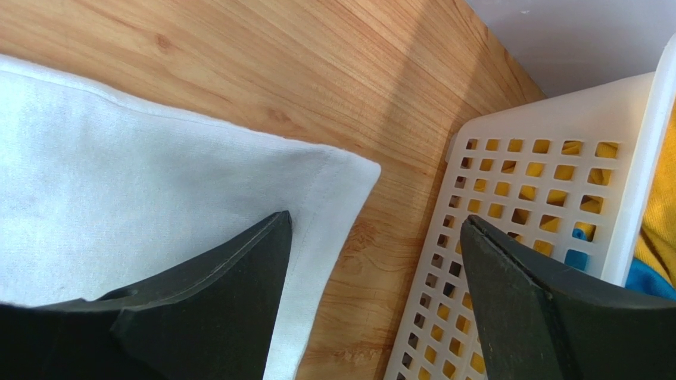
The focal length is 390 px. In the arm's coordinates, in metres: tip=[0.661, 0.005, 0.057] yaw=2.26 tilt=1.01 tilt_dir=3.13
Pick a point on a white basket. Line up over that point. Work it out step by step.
White basket: at (615, 113)
Spot straight below the gripper: (337, 209)
Error right in the image ≈ 0.061 m
Error up in the image ≈ 0.040 m
Image right, in the arm's axes = (cos(yaw), sin(yaw)) = (cos(2.26), sin(2.26)) = (-0.636, 0.772)
Image up, in the arm's axes = (-sin(yaw), cos(yaw)) = (-0.772, -0.636)
Move = error right * image right + error up * image up = 0.061 * (-0.636, 0.772) + 0.040 * (-0.772, -0.636) = (-0.070, 0.022) m
Goal = tip + move = (0.661, 0.005) + (-0.070, 0.022) = (0.591, 0.027) m
Distance to move = sqrt((-0.070)^2 + 0.022^2) = 0.073 m
Lined up already (within 0.02 m)? 0.073 >= 0.02, so no
